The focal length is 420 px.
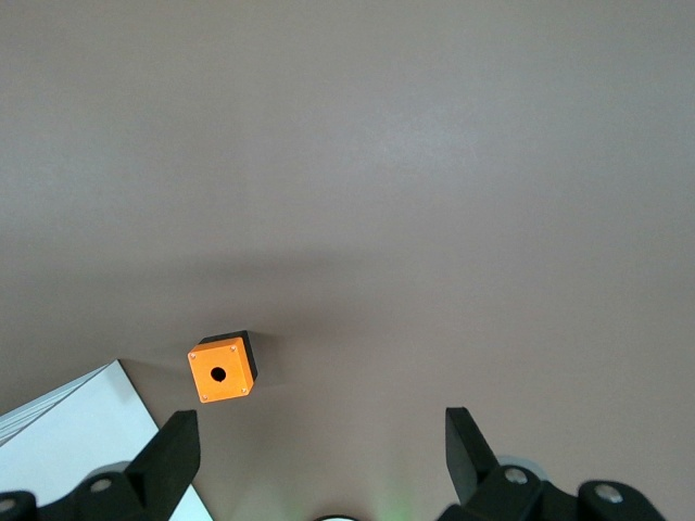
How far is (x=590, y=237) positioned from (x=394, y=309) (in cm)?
30.8

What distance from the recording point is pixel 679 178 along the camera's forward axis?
0.60m

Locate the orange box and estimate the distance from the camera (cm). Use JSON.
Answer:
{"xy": [222, 369], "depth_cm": 60.4}

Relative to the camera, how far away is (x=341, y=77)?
582mm

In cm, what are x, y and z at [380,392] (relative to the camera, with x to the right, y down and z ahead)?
(4.8, 20.6, 66.3)

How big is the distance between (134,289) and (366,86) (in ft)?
1.50

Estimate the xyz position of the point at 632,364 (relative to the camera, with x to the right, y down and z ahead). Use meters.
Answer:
(0.441, 0.159, 0.650)

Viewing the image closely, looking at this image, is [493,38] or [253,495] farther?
[253,495]

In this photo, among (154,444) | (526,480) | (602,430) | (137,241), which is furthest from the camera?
(602,430)

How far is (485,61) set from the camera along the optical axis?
0.58m

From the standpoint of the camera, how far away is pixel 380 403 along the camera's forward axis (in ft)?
2.19

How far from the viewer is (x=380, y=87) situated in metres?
0.58

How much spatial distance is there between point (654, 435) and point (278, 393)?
1.997 ft

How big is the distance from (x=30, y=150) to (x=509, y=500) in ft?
2.44

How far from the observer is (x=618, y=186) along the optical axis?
0.60m

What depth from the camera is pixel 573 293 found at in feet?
2.07

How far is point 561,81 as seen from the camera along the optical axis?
579 mm

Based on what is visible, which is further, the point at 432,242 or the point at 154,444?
the point at 432,242
